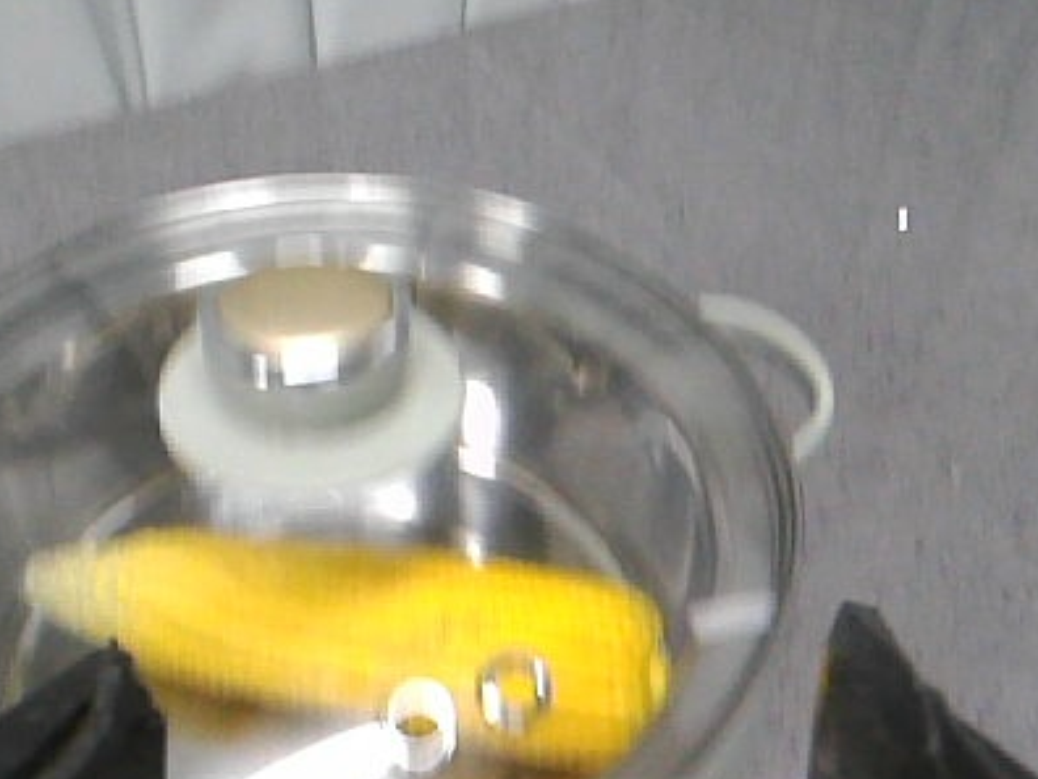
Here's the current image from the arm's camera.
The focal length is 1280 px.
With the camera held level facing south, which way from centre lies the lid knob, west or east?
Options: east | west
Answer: east
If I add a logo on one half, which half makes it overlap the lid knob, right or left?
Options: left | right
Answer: left
